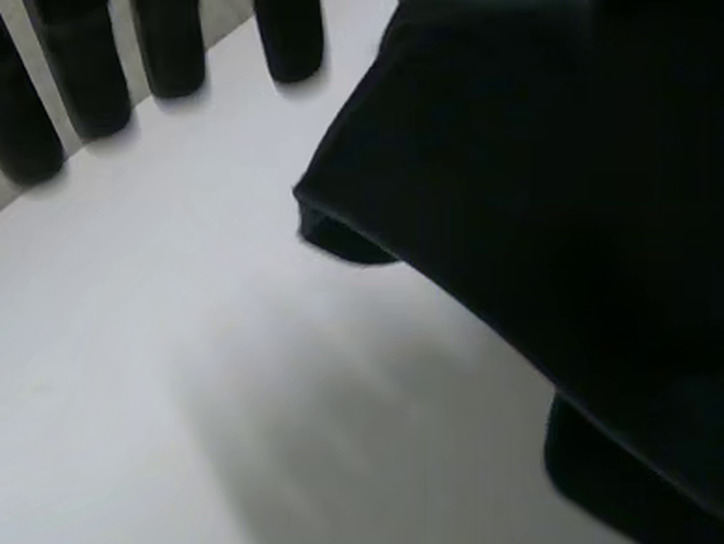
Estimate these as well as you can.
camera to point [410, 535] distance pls 20.1 cm
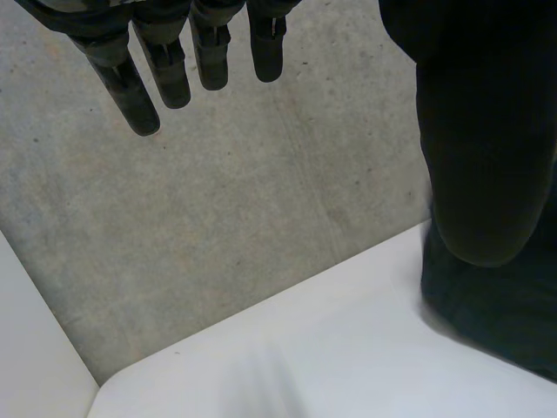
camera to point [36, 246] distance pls 62.3 cm
